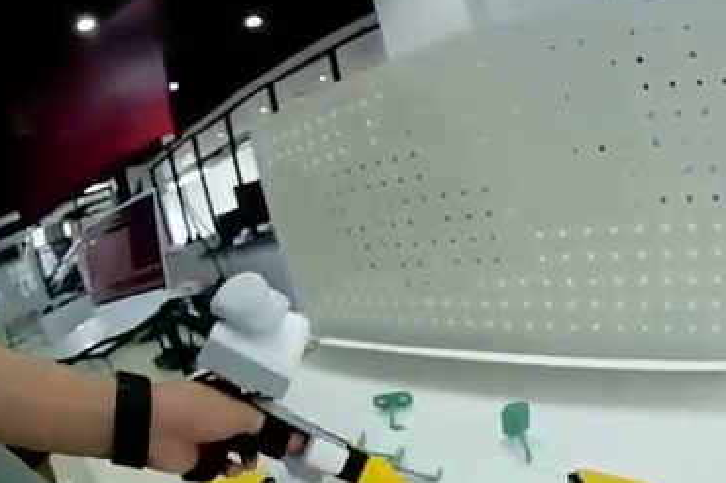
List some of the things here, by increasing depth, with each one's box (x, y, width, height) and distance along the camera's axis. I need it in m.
black wristband: [110, 371, 43, 98], 0.197 m
green plastic hook: [500, 401, 32, 64], 0.339 m
green plastic hook: [373, 391, 41, 39], 0.442 m

